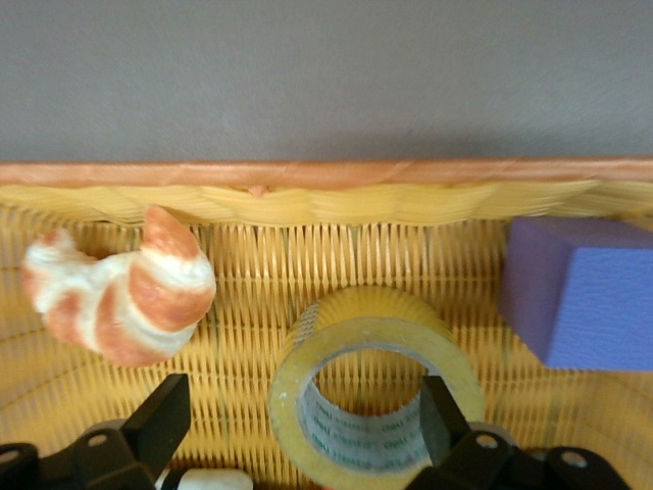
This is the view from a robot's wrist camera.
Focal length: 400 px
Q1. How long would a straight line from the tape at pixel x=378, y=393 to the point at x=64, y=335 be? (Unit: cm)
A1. 18.8 cm

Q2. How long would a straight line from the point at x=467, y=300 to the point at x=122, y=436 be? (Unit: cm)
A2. 19.7 cm

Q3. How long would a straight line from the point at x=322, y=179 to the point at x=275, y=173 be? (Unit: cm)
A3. 2.0 cm

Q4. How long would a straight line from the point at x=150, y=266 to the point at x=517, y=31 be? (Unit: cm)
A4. 22.8 cm

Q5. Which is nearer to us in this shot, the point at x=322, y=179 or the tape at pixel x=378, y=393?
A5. the point at x=322, y=179

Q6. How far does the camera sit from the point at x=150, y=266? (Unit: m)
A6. 0.196 m

